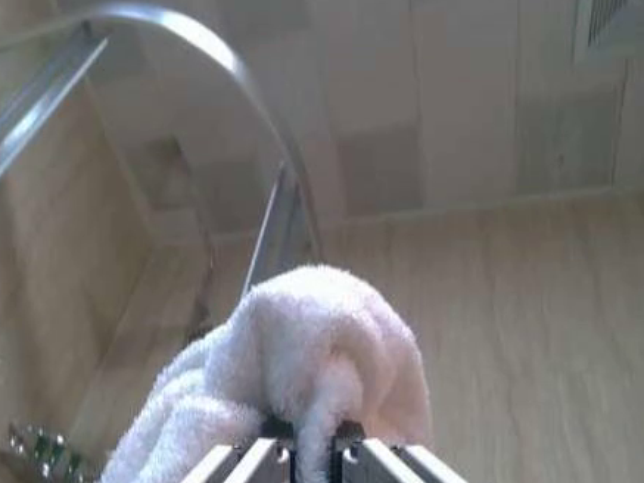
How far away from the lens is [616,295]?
1418 millimetres

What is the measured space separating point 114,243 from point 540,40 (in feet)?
5.012

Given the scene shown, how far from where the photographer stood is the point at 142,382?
157.8 cm

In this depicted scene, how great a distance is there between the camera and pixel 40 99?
108.0 centimetres

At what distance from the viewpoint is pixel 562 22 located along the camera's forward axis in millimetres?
1448

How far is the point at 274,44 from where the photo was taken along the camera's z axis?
5.140ft

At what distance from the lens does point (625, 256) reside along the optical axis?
149.9 cm

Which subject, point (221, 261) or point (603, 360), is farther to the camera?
point (221, 261)

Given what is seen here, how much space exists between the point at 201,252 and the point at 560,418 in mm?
1348

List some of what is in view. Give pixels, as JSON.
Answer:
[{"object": "towel", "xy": [311, 343]}]

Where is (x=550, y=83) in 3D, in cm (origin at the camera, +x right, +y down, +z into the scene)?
(68.8, -35.8, 153.0)

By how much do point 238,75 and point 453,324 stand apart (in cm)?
81.7

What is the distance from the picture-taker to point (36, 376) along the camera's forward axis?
4.556ft

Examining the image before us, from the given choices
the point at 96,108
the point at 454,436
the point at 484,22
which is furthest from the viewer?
the point at 96,108

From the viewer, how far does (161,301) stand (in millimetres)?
1808

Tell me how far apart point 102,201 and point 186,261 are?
14.53 inches

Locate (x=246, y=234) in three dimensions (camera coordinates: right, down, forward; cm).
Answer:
(-30.9, -2.0, 193.5)
